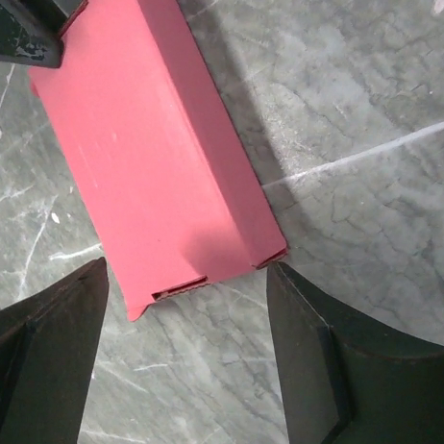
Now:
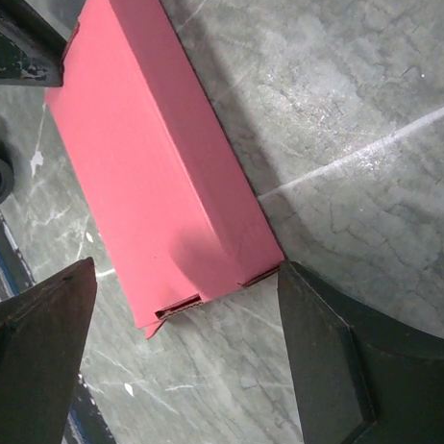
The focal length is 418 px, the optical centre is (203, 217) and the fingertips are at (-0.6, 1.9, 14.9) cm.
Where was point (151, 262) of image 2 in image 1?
[153, 246]
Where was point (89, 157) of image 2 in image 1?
[85, 140]
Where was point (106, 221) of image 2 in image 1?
[98, 204]
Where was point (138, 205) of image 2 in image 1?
[140, 187]
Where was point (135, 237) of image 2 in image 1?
[132, 219]
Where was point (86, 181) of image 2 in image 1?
[77, 163]
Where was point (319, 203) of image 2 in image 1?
[322, 195]
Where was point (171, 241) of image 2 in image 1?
[180, 227]
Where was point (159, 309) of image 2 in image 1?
[156, 291]
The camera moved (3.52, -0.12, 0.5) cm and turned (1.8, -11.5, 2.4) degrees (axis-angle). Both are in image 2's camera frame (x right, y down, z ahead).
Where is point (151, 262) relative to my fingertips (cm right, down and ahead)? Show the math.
In image 1: (153, 246)
Lens distortion: small
With the camera's turn undone = (153, 246) rotated by (-1.8, 11.5, -2.4) degrees = (239, 259)
Parallax in x = 239 − 151 = 88 px
Pixels from centre = 239 − 203 = 36 px
Depth = (focal length × move right − pixels from centre × move ahead) ÷ parallax = (418 × 3.52 − 36 × 0.5) ÷ 88 = (1471.36 − 18) ÷ 88 = 1453.36 ÷ 88 = 16.5 cm
Right of the camera = (x − centre x) × depth ÷ focal length = (151 − 203) × 16.5 ÷ 418 = -2.1 cm
Down from the camera = (y − centre y) × depth ÷ focal length = (262 − 217) × 16.5 ÷ 418 = 1.8 cm
Offset = (right, down, depth) − fingertips = (-2.1, 1.8, 16.5) − (-0.6, 1.9, 14.9) = (-1.5, -0.1, 1.6) cm
Would closing now pinch that exact spot? maybe
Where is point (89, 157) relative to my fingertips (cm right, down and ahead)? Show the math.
In image 1: (85, 140)
Lens distortion: small
With the camera's turn undone = (85, 140) rotated by (-1.8, 11.5, -2.4) degrees = (169, 159)
Parallax in x = 169 − 89 = 80 px
Pixels from centre = 169 − 203 = -34 px
Depth = (focal length × move right − pixels from centre × move ahead) ÷ parallax = (418 × 3.52 − (-34) × 0.5) ÷ 80 = (1471.36 − (-17)) ÷ 80 = 1488.36 ÷ 80 = 18.6 cm
Right of the camera = (x − centre x) × depth ÷ focal length = (89 − 203) × 18.6 ÷ 418 = -5.1 cm
Down from the camera = (y − centre y) × depth ÷ focal length = (157 − 217) × 18.6 ÷ 418 = -2.7 cm
Offset = (right, down, depth) − fingertips = (-5.1, -2.7, 18.6) − (-0.6, 1.9, 14.9) = (-4.5, -4.6, 3.7) cm
Would closing now pinch that exact spot? no
